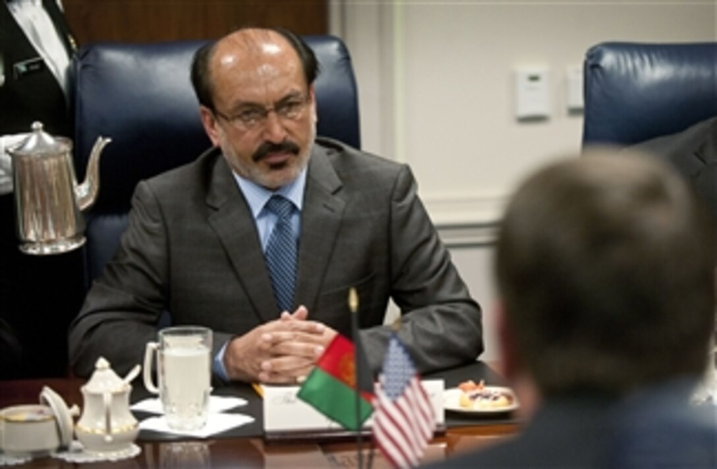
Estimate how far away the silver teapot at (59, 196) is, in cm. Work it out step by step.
Opposite edges: (39, 121), (39, 255)
Real size ≈ 24.0 cm
Size in the image = 255 - 121 = 134 px
Focal length ≈ 2850 px
Depth = focal length × real size / size in the image = 2850 × 24.0 / 134 = 510.4 cm
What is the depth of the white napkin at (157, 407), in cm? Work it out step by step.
Opposite edges: (130, 406), (247, 403)
Real size ≈ 19.5 cm
Size in the image = √((247 - 130)² + (406 - 403)²) = 117 px
Depth = focal length × real size / size in the image = 2850 × 19.5 / 117 = 475.0 cm
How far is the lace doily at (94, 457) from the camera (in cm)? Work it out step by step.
Opposite edges: (54, 453), (134, 457)
Real size ≈ 12.0 cm
Size in the image = √((134 - 54)² + (457 - 453)²) = 80 px
Depth = focal length × real size / size in the image = 2850 × 12.0 / 80 = 427.5 cm
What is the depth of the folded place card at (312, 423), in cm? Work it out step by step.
Opposite edges: (262, 411), (444, 406)
Real size ≈ 27.6 cm
Size in the image = √((444 - 262)² + (411 - 406)²) = 182 px
Depth = focal length × real size / size in the image = 2850 × 27.6 / 182 = 432.2 cm
